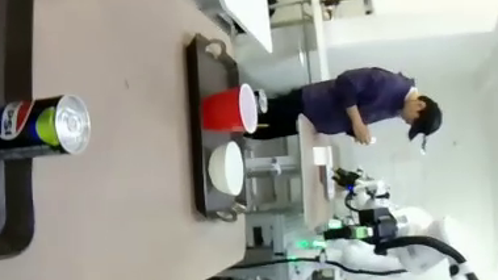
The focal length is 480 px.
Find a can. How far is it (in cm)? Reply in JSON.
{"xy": [42, 125], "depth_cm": 39.6}
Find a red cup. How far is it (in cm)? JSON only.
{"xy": [230, 111], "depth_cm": 106.0}
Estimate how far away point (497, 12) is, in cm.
407.1
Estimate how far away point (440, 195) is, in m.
4.69
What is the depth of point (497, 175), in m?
4.44
